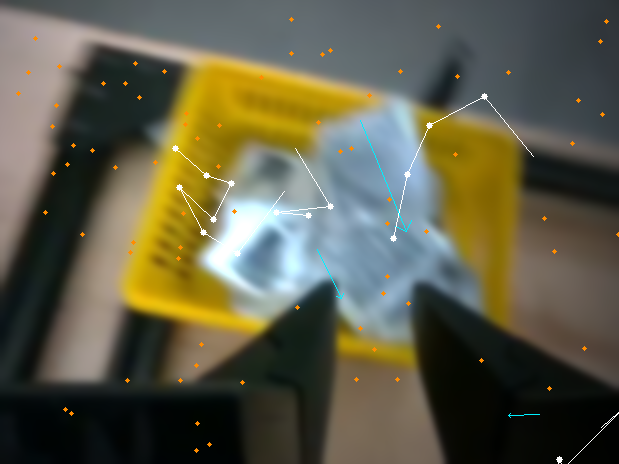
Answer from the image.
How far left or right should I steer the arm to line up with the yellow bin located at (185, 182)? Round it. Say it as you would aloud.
Left: eight centimetres.
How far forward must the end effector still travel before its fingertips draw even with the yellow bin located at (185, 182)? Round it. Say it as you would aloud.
Nine centimetres.
